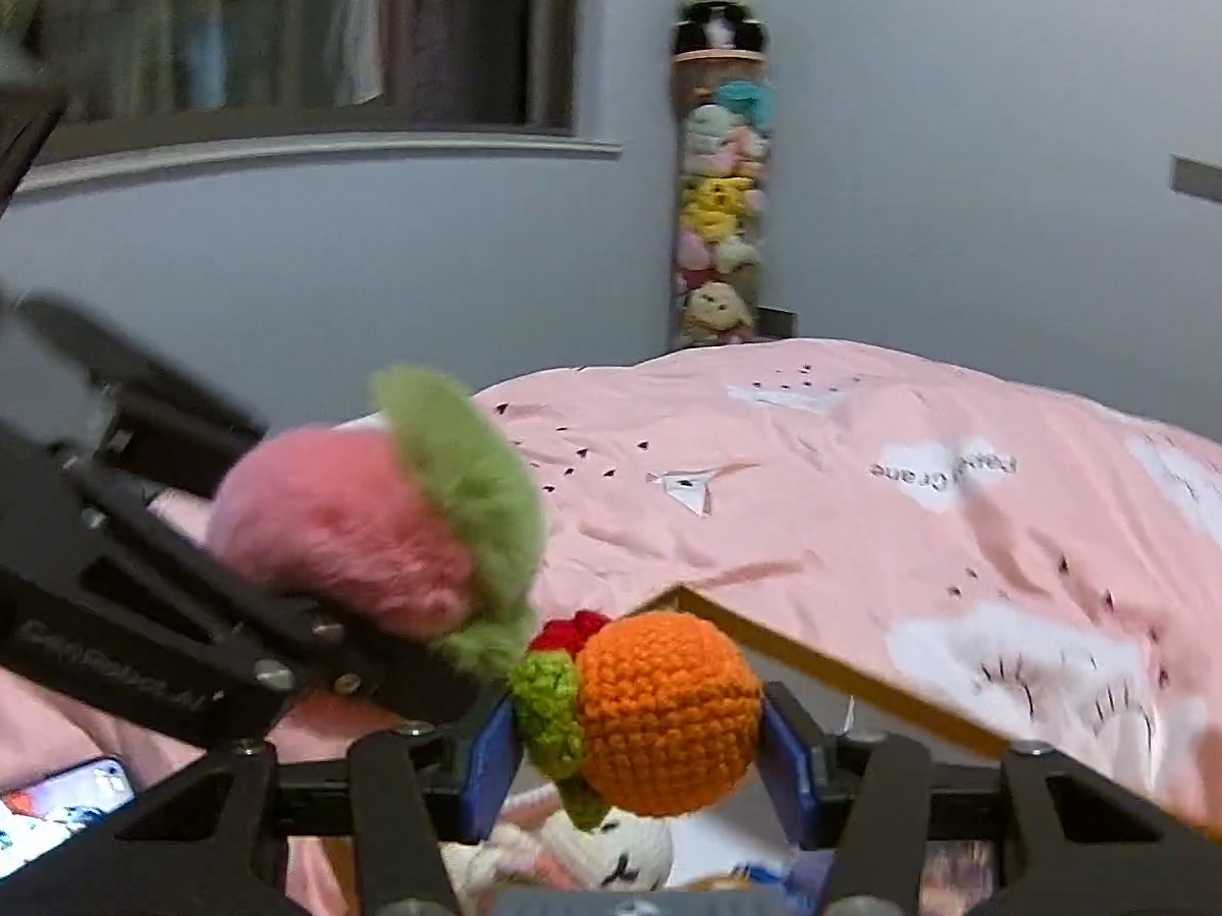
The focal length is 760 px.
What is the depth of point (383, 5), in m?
1.44
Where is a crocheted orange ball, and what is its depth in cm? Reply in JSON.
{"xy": [668, 694], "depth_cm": 12.5}
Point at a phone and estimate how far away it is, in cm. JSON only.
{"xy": [22, 827], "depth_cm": 21.3}
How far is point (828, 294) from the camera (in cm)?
218.5
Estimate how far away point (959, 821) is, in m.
0.09
